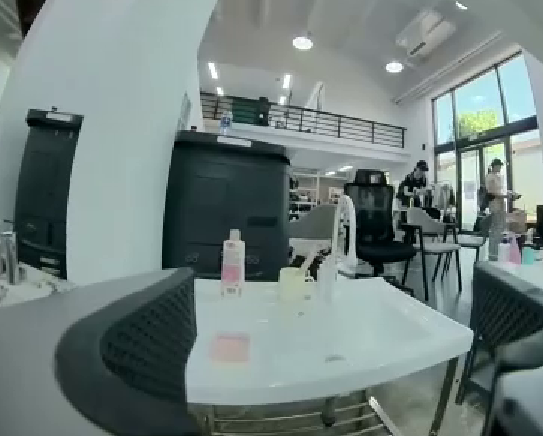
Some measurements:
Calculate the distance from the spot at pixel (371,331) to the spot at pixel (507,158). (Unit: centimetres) 562.5 cm
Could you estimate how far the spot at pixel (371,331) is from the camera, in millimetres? 508 mm
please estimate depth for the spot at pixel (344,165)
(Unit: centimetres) 681.7 cm
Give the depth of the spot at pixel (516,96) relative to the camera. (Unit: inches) 97.8 in
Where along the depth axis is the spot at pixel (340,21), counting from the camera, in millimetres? 4340 mm
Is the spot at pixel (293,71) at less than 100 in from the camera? No
